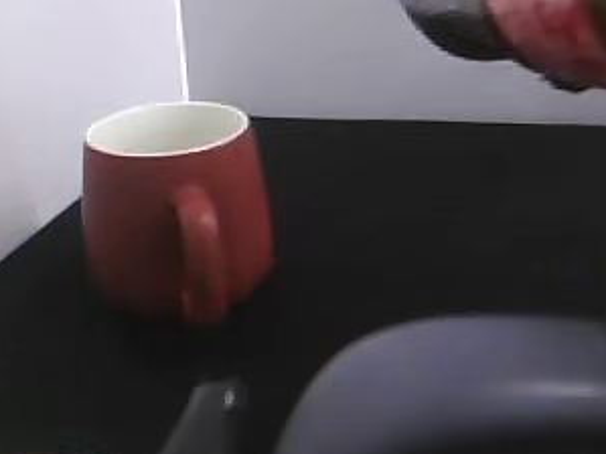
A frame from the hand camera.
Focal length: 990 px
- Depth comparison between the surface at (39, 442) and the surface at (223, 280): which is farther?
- The surface at (223, 280).
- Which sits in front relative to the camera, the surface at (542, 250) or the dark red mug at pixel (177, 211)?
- The dark red mug at pixel (177, 211).
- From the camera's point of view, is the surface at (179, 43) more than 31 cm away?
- Yep.
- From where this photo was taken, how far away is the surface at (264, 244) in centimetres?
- About 46.4 cm.
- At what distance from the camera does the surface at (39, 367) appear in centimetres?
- About 41.8 cm.
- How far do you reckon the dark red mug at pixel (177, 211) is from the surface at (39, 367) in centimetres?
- About 8.8 cm.
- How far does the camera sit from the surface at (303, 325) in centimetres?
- About 43.8 cm.
